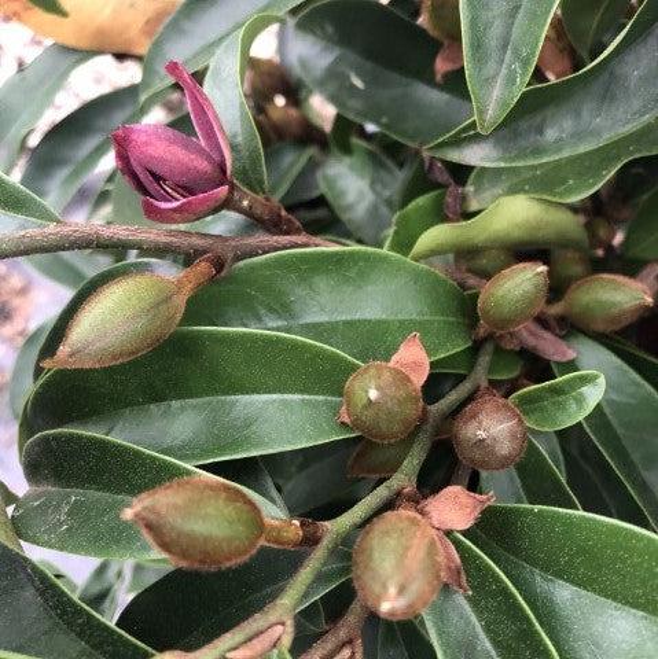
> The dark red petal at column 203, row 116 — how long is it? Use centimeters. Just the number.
1.9
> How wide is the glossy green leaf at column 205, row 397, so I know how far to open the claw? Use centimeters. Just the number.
2.0
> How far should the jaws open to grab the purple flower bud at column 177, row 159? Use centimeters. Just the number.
1.7
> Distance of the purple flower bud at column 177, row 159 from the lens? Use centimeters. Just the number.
21.4
